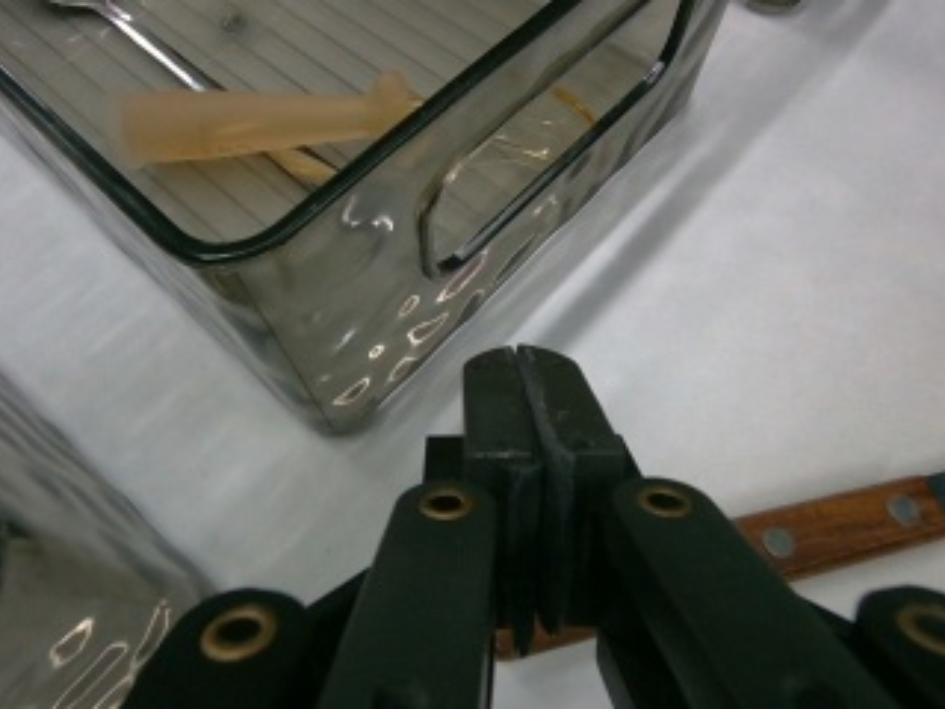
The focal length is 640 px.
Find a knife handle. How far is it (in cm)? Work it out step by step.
Location: (846, 524)
Edge pixels: (836, 493), (852, 559)
Apparent size = sqrt((852 - 836)^2 + (559 - 493)^2) = 68 px
True size: about 1.3 cm
Distance from the camera = focal length * true size / apparent size = 640 * 1.3 / 68 = 12.2 cm
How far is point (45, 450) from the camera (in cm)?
13.0
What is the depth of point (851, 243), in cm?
17.0
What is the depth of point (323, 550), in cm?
13.9
